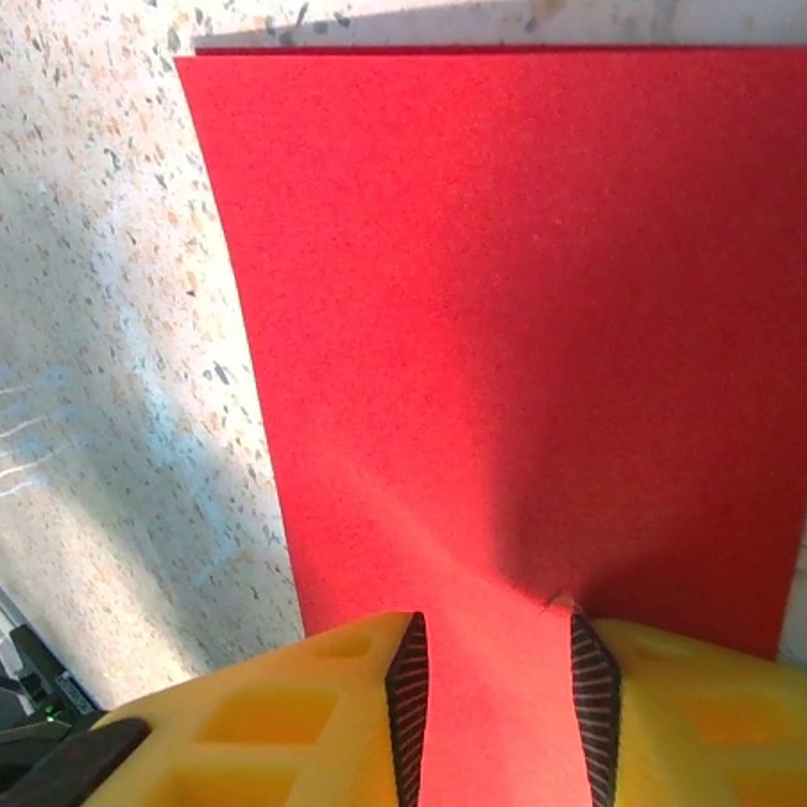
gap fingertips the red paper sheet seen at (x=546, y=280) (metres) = 0.05
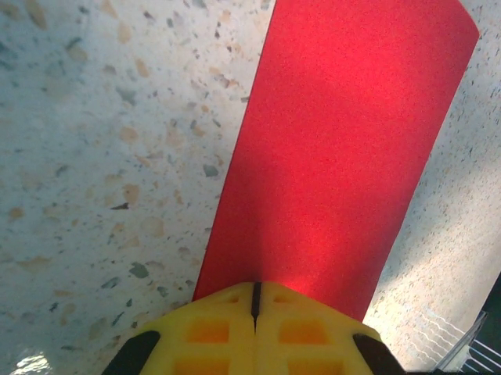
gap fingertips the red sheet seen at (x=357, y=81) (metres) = 0.07
